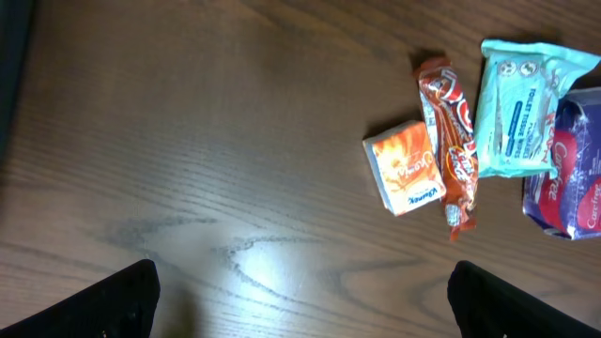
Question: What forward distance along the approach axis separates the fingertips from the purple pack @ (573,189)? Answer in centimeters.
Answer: Estimated 15.5 centimeters.

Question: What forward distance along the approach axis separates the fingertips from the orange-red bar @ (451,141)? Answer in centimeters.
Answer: Estimated 17.4 centimeters.

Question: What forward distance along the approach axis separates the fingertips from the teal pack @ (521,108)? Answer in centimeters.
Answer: Estimated 18.1 centimeters.

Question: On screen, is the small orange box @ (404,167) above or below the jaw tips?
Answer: In the photo, the small orange box @ (404,167) is above the jaw tips.

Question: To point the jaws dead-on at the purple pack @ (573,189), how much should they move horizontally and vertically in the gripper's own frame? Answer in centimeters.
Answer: The alignment correction needed for the purple pack @ (573,189) in gripper coordinates is 23.2 centimeters to the right and 5.7 centimeters down.

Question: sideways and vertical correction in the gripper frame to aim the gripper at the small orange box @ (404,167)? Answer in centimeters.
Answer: The gripper should go 8.8 centimeters to the right and 4.2 centimeters down.

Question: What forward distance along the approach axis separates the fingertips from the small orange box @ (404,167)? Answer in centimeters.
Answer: Estimated 16.6 centimeters.

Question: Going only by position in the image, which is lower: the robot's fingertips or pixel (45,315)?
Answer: In the image, pixel (45,315) appears lower than the robot's fingertips.

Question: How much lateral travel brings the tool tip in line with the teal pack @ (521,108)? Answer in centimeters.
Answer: Roughly 18.5 centimeters to the right.

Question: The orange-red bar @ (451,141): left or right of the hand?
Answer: Right, I think.

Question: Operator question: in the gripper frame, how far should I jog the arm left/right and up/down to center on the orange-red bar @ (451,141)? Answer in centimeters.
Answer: To line the gripper up with the orange-red bar @ (451,141) in its own frame, it should move 12.8 centimeters to the right and 2.1 centimeters down.

